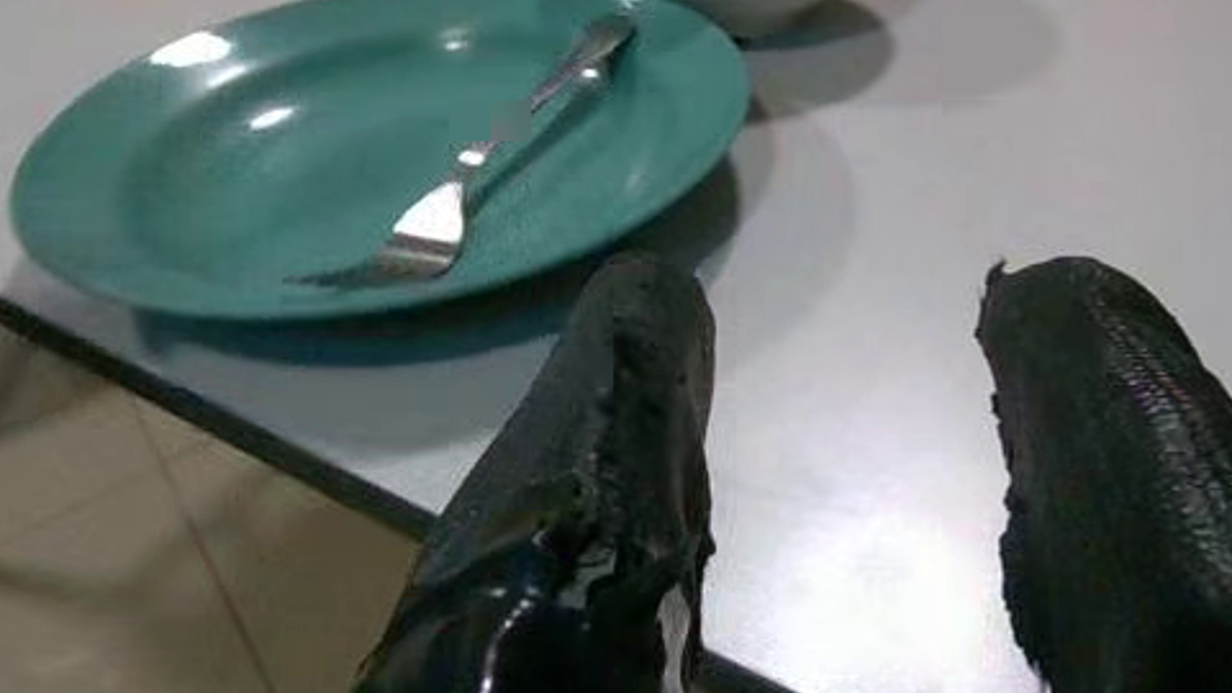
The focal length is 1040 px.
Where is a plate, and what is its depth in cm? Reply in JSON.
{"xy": [242, 160], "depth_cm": 36.5}
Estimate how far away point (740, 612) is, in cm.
21.6
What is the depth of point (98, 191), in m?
0.335
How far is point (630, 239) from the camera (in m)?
0.323
